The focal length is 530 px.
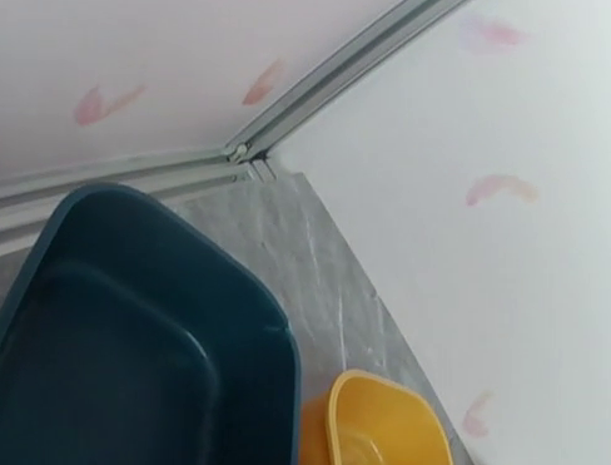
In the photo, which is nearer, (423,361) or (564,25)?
(564,25)

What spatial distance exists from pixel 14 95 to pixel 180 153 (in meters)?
0.26

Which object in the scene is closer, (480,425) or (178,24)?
(178,24)

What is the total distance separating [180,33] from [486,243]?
37.4cm

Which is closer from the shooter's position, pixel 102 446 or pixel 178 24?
pixel 102 446

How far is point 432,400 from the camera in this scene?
572 millimetres

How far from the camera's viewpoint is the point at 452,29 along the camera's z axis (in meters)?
0.51

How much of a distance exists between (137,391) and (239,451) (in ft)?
0.22

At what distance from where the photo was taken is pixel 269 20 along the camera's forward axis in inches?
15.36

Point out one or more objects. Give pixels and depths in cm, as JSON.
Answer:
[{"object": "teal dish", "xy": [115, 389], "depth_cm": 26.3}]

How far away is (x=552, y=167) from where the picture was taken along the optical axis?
0.50 meters

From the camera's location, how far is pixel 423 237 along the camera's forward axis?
0.57 m

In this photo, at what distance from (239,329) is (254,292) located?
0.087 feet

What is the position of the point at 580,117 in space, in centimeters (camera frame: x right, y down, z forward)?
(28.4, -12.3, 47.5)

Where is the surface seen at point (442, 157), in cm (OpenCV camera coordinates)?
(14.6, -8.1, 54.3)

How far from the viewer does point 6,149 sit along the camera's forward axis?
0.30 metres

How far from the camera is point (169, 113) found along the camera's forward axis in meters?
0.43

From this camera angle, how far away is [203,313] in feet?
1.03
